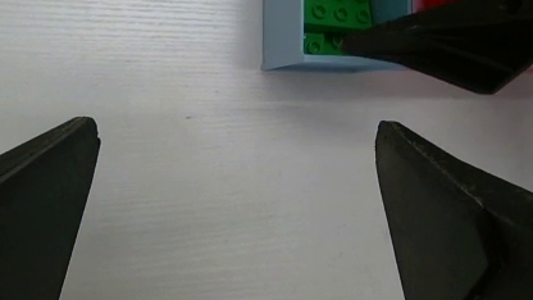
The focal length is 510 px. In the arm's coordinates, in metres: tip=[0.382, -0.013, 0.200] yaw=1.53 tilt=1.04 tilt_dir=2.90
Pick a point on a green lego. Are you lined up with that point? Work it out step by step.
Green lego: at (336, 0)
Where the gripper would land if lowered straight down: (152, 134)
Error right in the image ≈ 0.116 m
Error up in the image ≈ 0.091 m
Image right, in the arm's axes = (cos(yaw), sin(yaw)) = (cos(1.53), sin(1.53)) = (0.041, 0.999)
Image up, in the arm's axes = (-sin(yaw), cos(yaw)) = (-0.999, 0.041)
Move = error right · image right + error up · image up = 0.116 · (0.041, 0.999) + 0.091 · (-0.999, 0.041) = (-0.086, 0.120) m
Goal = tip + move = (0.382, -0.013) + (-0.086, 0.120) = (0.296, 0.107) m
Distance to move = √((-0.086)² + 0.120²) = 0.148 m
Lined up (within 0.02 m)? 0.148 ≥ 0.02, so no
